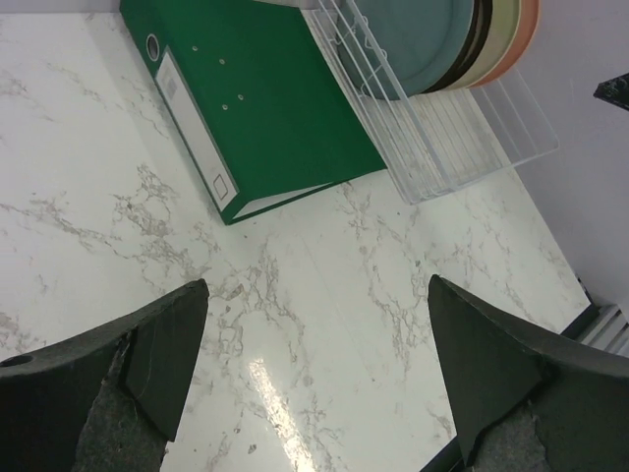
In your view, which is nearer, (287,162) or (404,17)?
(287,162)

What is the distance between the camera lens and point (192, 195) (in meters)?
0.467

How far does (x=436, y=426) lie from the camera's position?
0.511 m

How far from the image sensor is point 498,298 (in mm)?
642

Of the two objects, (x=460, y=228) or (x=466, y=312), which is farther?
(x=460, y=228)

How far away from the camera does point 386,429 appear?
0.479 m

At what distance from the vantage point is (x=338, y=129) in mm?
574

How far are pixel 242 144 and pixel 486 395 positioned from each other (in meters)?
0.393

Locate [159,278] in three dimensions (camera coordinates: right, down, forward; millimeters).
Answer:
(-176, 45, 421)

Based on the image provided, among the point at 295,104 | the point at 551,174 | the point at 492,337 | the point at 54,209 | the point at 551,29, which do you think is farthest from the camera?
the point at 551,174

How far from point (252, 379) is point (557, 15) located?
31.83 inches

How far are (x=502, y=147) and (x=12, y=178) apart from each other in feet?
2.651

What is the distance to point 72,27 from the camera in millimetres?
470

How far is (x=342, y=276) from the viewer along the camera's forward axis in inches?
20.57

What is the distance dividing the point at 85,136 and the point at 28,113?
0.190 ft

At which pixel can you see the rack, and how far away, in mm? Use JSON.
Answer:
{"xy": [472, 147], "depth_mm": 741}

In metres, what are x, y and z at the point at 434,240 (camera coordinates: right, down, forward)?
(0.184, 0.005, 0.619)

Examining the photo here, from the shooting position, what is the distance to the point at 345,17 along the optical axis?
23.80 inches
